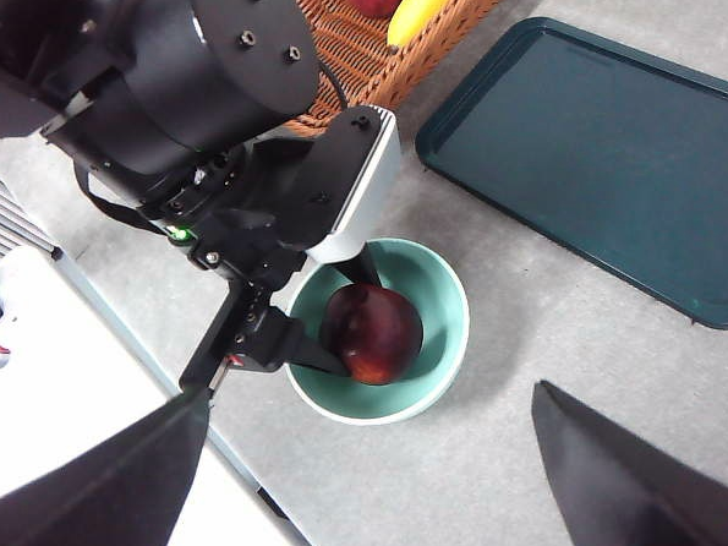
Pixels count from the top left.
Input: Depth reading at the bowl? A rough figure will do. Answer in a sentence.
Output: It's roughly 35 centimeters from the lens.
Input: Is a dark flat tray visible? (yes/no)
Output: yes
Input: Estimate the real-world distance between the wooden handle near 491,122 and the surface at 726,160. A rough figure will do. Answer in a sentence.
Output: I can't tell, because I don't see any wooden handle.
